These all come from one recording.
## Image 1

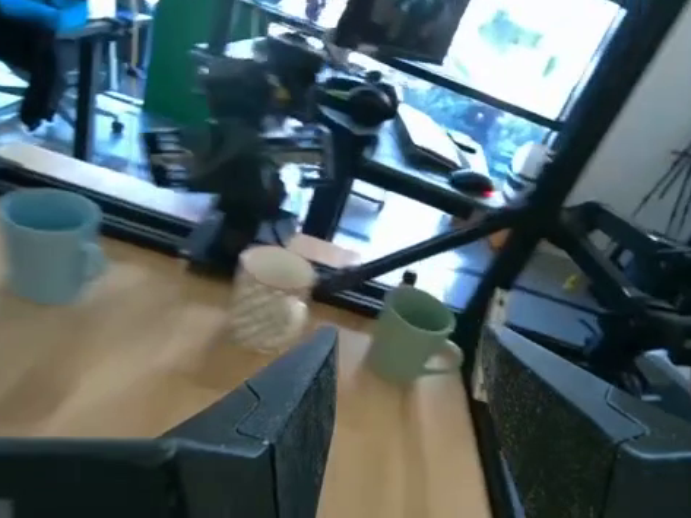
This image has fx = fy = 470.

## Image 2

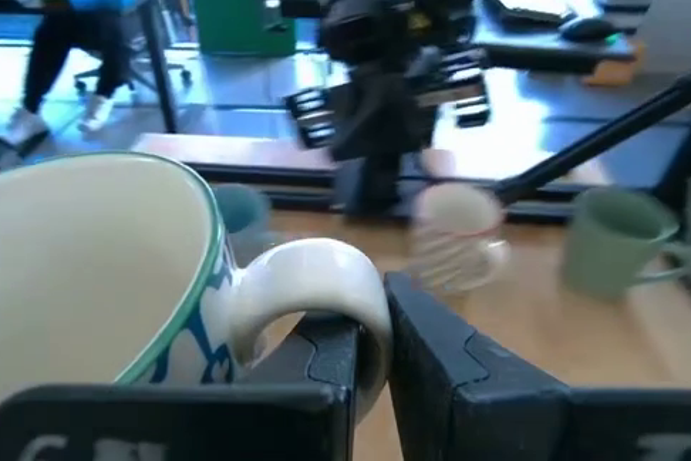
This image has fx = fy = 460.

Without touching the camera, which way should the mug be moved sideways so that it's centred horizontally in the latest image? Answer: left
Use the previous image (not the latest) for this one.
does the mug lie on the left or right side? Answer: left
